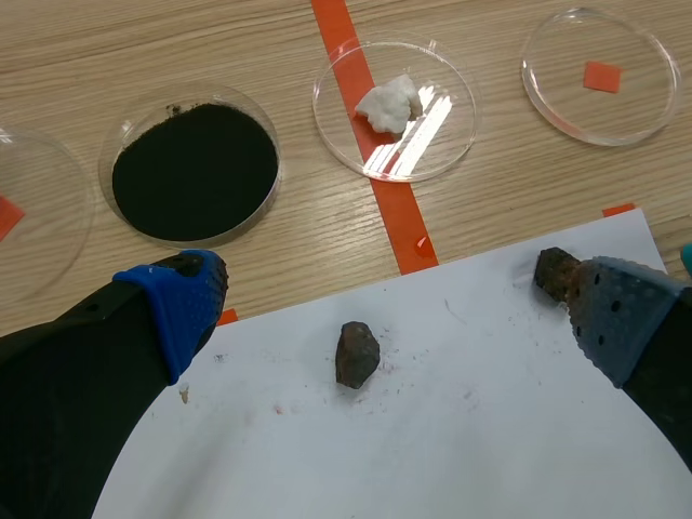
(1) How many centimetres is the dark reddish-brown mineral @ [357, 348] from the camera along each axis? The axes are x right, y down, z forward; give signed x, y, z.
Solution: [0.3, 3.5, 18.3]
